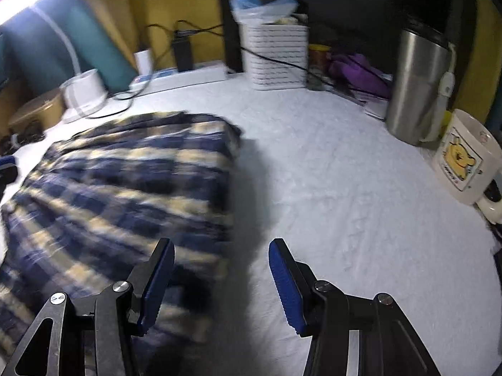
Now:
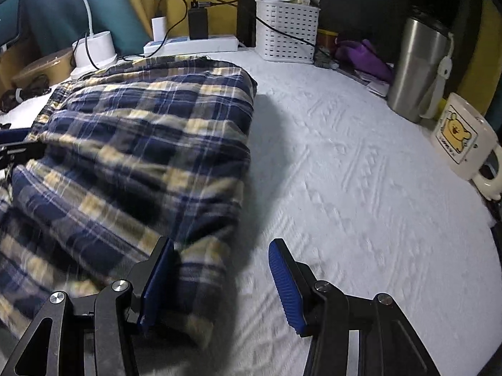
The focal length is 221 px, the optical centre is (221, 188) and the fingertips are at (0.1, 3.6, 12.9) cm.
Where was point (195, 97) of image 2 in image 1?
[173, 169]
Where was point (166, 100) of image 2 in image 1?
[146, 169]
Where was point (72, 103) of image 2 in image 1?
[61, 169]
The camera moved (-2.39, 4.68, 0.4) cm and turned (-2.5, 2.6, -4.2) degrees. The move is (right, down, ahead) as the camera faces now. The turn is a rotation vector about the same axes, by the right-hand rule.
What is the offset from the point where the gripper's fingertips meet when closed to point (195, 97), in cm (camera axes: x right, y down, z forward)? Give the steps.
Same point in image 1: (173, 169)
Lens distortion: too large to triangulate
Estimated depth ≈ 16.4 cm
Right of the camera ≈ -2.1 cm
Down from the camera ≈ -7.2 cm
From the fingertips = (right, down, depth) - fingertips = (-2.1, -7.2, 16.4) - (0.1, 3.6, 12.9) = (-2.2, -10.8, 3.5) cm
Between the fingers? no
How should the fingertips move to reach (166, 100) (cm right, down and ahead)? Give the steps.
Same point in image 1: (146, 169)
Lens distortion: too large to triangulate
Estimated depth ≈ 16.3 cm
Right of the camera ≈ -4.4 cm
Down from the camera ≈ -7.1 cm
From the fingertips = (right, down, depth) - fingertips = (-4.4, -7.1, 16.3) - (0.1, 3.6, 12.9) = (-4.5, -10.7, 3.4) cm
Between the fingers? no
